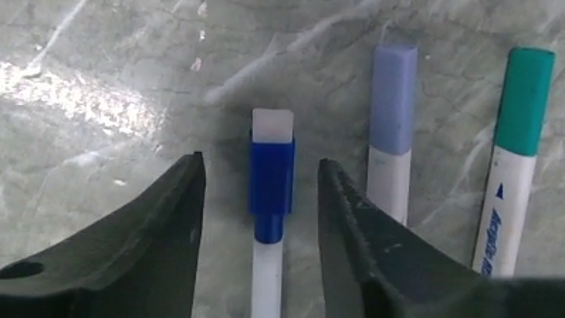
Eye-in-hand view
If a scanner bar swept this photo starting at its right side, which would it pass over later, the blue cap near <395, 58> or the small cap near <528, 78>? the blue cap
If this photo were printed as a transparency, would the blue cap near <395, 58> appear on the right or left when viewed face-up? right
With the gripper at the image centre, which of its sides is more likely to bump the small cap near <528, 78>, left or right? right
